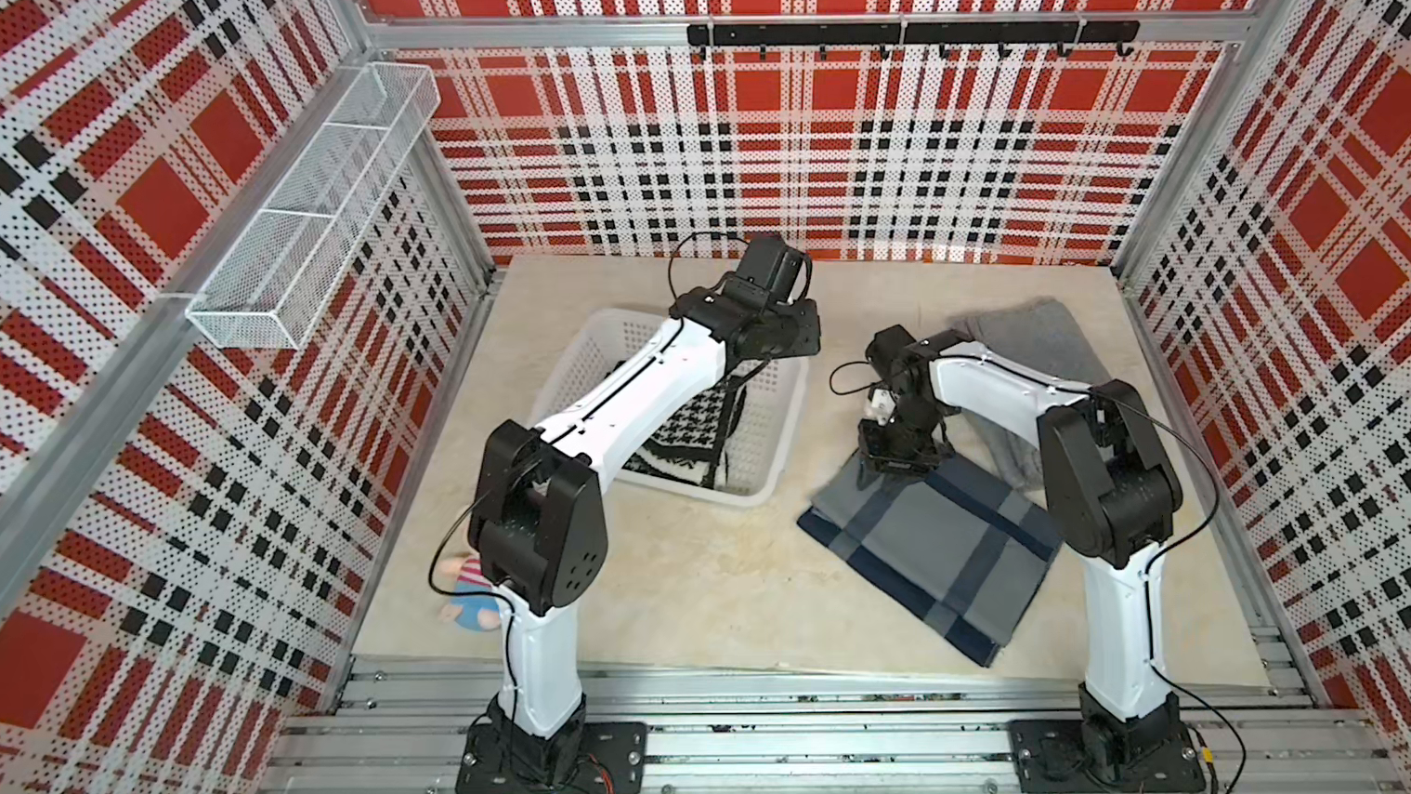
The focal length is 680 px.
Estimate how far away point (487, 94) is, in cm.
100.6
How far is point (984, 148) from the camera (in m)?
1.108
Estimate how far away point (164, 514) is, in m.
0.626
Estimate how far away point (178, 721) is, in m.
0.638
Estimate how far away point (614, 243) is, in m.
1.265
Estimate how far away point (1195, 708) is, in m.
0.646
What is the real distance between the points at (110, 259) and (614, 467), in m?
0.478
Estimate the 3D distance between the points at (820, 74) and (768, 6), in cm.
13.1
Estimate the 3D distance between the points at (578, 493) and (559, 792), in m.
0.459
